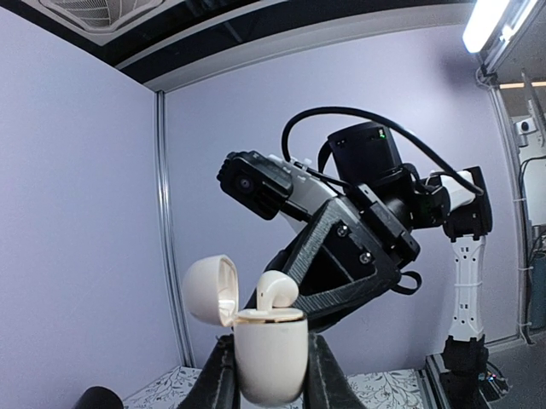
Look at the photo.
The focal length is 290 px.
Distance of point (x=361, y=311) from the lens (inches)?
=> Point (x=361, y=311) sits about 27.3 in away.
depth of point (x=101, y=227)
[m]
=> Around 0.655 m.
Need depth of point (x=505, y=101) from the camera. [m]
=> Around 0.576 m.
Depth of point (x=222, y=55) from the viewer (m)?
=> 2.087 m or so.
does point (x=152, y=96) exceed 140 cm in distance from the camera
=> No.
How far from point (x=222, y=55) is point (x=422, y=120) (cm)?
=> That's roughly 186.6 cm.
